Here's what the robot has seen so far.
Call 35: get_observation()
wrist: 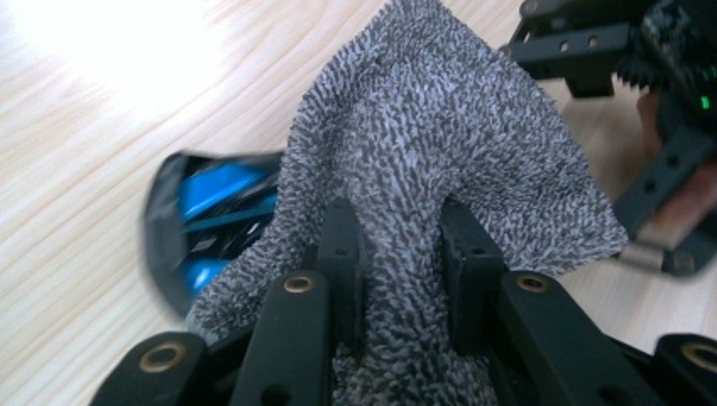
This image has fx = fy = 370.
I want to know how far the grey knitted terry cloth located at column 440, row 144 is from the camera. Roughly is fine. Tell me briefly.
About 9 cm from the camera.
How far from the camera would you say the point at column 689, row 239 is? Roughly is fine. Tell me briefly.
Around 12 cm.
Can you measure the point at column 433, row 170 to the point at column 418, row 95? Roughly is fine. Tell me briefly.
Roughly 2 cm.
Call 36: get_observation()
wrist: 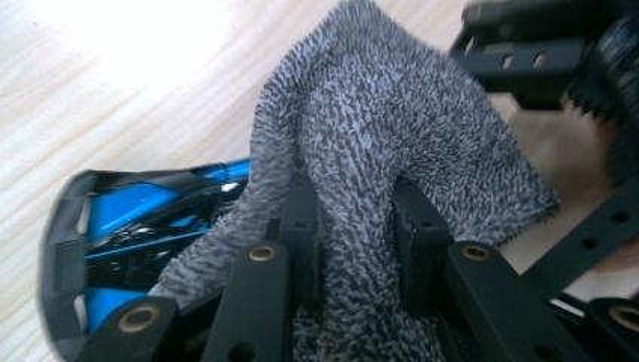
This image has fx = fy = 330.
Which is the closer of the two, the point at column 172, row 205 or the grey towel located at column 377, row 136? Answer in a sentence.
Pretty sure it's the grey towel located at column 377, row 136.
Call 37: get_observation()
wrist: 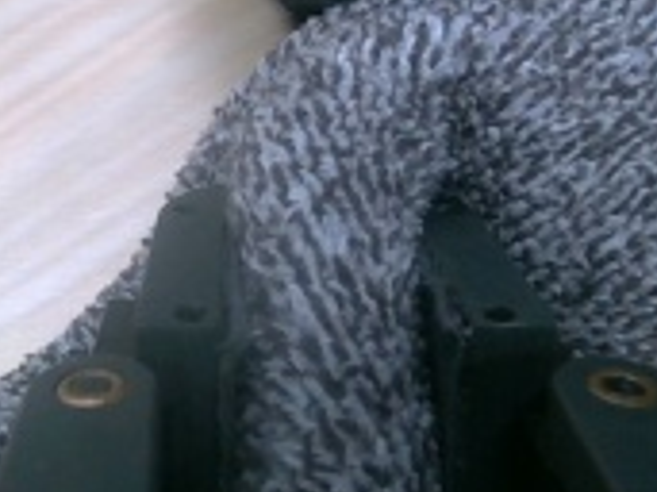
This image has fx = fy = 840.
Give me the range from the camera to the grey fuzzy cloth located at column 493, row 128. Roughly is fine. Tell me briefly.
Maybe 8 cm.
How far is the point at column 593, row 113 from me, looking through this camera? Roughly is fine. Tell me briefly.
Close to 8 cm.
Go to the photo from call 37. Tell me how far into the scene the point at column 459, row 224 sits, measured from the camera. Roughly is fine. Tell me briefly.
It's roughly 8 cm from the lens.
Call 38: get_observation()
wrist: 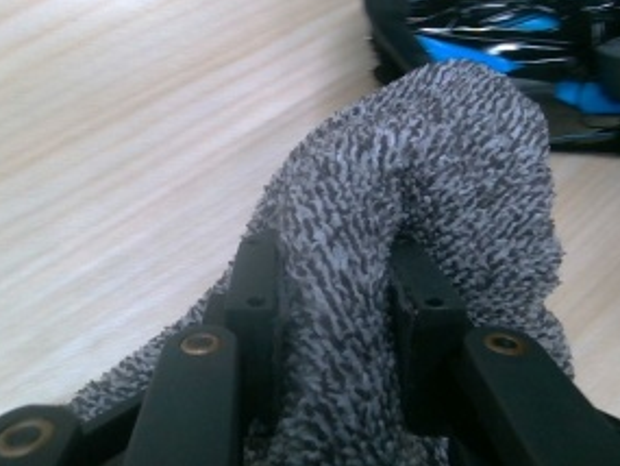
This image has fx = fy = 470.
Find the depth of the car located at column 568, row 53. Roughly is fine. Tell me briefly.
It's 13 cm away.
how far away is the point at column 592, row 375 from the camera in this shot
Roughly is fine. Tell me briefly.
It's 14 cm away.
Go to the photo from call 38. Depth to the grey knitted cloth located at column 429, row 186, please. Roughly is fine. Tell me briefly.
8 cm or so.
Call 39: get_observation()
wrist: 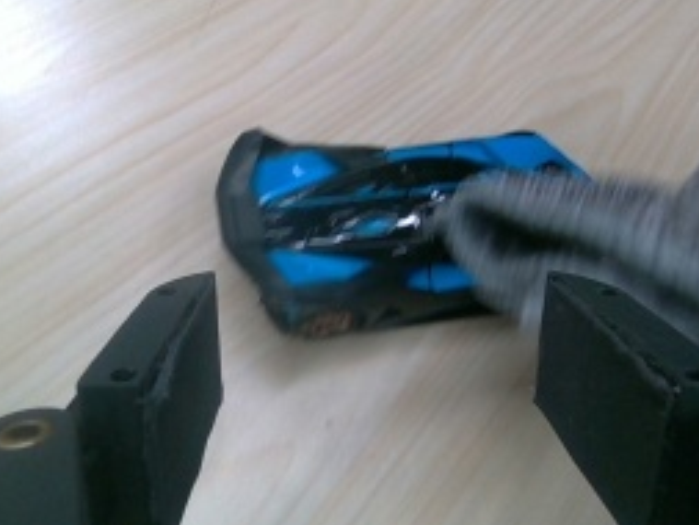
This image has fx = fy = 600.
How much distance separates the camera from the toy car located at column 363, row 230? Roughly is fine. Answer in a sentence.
The camera is 20 cm from the toy car located at column 363, row 230.
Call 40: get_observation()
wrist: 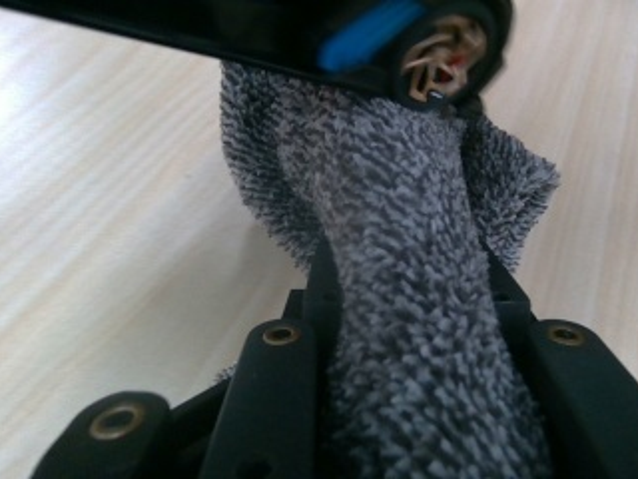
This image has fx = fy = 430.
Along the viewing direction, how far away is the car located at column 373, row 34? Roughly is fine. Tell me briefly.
Approximately 7 cm.
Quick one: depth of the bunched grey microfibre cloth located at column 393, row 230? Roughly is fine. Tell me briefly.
Maybe 7 cm.
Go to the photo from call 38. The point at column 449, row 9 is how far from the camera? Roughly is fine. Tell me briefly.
Maybe 13 cm.
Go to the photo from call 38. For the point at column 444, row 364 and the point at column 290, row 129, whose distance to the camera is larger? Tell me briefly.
Farther: the point at column 290, row 129
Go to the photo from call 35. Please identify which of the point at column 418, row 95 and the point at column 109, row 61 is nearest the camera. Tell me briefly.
I'd say the point at column 418, row 95.
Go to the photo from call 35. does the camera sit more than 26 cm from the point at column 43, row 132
no
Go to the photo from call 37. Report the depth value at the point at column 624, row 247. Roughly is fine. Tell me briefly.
Roughly 8 cm from the viewpoint.
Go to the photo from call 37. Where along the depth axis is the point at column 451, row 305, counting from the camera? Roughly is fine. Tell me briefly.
It's about 7 cm away.
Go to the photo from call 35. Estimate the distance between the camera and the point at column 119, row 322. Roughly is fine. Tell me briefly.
15 cm from the camera.
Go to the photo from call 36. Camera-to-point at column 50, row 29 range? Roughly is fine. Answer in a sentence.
The camera is 19 cm from the point at column 50, row 29.
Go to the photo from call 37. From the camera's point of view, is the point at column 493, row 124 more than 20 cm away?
no
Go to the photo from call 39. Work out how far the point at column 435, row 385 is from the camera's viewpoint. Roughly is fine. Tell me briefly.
Approximately 20 cm.
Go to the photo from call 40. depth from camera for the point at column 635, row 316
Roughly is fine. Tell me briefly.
17 cm from the camera.
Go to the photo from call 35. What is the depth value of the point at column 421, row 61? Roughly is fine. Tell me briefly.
About 10 cm.
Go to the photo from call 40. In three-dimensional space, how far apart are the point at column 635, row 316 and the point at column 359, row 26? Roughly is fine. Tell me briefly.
Just about 18 cm.
